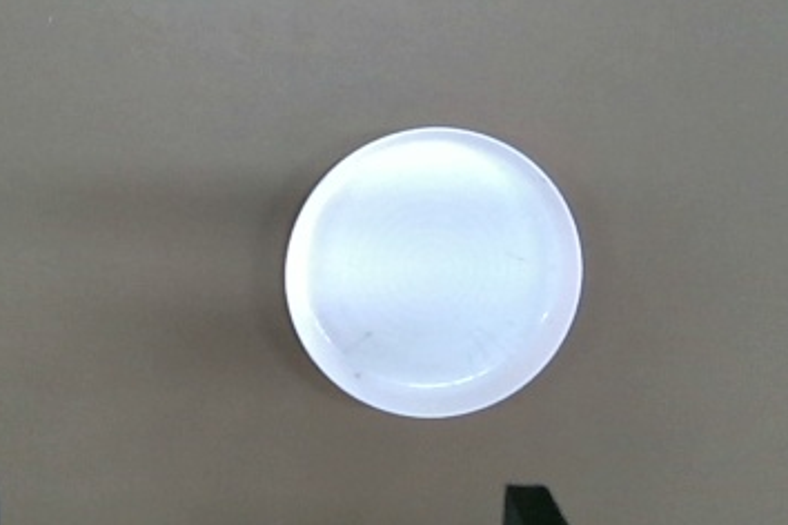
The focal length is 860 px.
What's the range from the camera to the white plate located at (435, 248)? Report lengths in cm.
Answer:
54.7cm from the camera.
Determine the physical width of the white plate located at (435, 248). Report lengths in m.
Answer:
That'd be about 0.184m.
